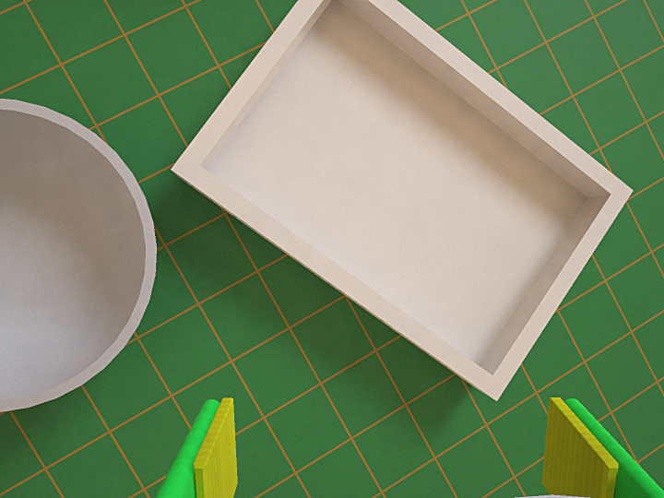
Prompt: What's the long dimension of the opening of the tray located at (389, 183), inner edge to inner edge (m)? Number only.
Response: 0.118

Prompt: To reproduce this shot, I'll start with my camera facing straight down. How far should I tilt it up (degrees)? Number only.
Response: 8

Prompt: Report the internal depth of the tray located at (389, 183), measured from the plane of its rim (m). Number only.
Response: 0.012

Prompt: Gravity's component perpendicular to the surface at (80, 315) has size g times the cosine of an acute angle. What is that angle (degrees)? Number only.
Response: 30

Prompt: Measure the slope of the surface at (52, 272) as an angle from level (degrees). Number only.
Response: 0

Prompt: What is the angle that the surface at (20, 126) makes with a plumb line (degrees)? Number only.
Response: 27

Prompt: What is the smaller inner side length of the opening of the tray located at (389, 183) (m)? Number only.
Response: 0.076

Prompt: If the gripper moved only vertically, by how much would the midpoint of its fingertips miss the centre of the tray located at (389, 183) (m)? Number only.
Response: 0.066

